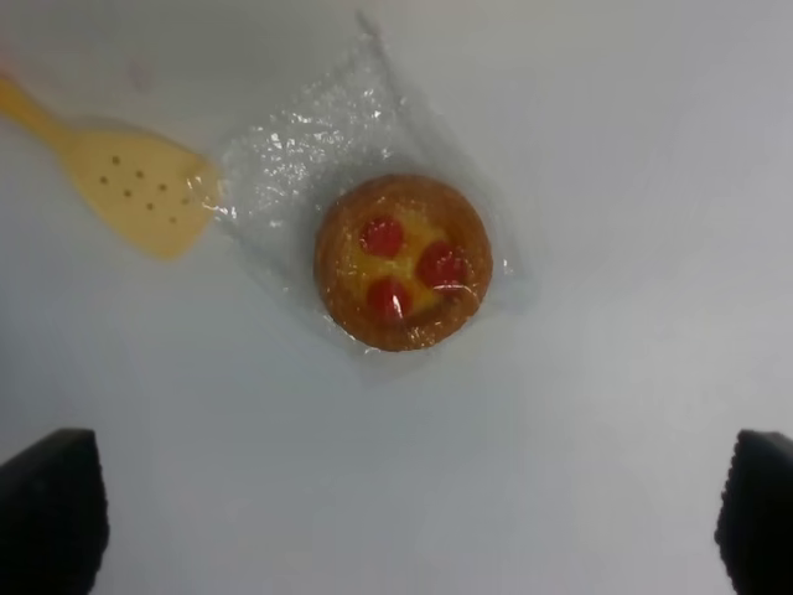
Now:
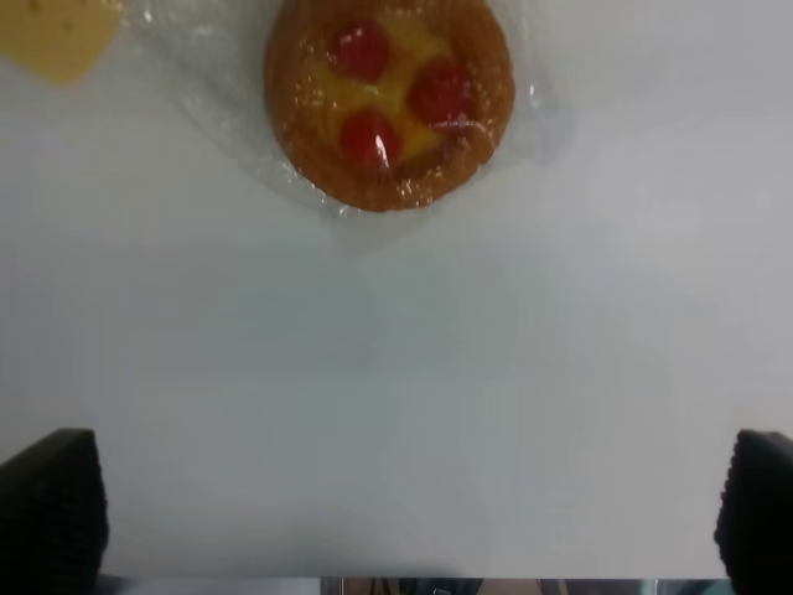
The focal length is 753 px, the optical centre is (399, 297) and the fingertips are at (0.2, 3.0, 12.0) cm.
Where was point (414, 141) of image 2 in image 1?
[420, 299]
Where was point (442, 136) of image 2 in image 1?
[440, 296]
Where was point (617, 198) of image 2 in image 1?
[576, 341]
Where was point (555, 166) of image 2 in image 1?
[526, 318]
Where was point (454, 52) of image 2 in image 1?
[448, 238]
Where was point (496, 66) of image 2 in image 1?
[478, 247]
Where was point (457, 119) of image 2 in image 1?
[451, 283]
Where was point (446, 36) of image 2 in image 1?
[443, 227]
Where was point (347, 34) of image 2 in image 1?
[374, 226]
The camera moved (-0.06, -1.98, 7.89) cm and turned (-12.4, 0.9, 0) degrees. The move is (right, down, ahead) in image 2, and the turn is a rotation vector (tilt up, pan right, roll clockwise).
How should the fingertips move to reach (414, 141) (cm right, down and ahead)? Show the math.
Same point in image 1: (420, 299)
Lens distortion: small
With the camera's turn undone = (420, 299) rotated by (12.4, -0.9, 0) degrees = (408, 134)
Parallax in y = 134 - 141 = -7 px, too small to triangulate
Depth ~ 21.8 cm
Right of the camera = (x - centre x) * depth / focal length = (414 - 399) * 21.8 / 753 = 0.4 cm
Down from the camera = (y - centre y) * depth / focal length = (141 - 297) * 21.8 / 753 = -4.5 cm
From the fingertips = (right, down, depth) - fingertips = (0.4, -4.5, 21.8) - (0.2, 3.0, 12.0) = (0.2, -7.5, 9.8) cm
Between the fingers? no
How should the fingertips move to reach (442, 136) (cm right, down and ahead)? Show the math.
Same point in image 1: (440, 296)
Lens distortion: small, but there's too little parallax to triangulate reliably
Depth ~ 21.8 cm
Right of the camera = (x - centre x) * depth / focal length = (442 - 399) * 21.8 / 753 = 1.2 cm
Down from the camera = (y - centre y) * depth / focal length = (136 - 297) * 21.8 / 753 = -4.7 cm
From the fingertips = (right, down, depth) - fingertips = (1.2, -4.7, 21.8) - (0.2, 3.0, 12.0) = (1.0, -7.7, 9.8) cm
Between the fingers? no
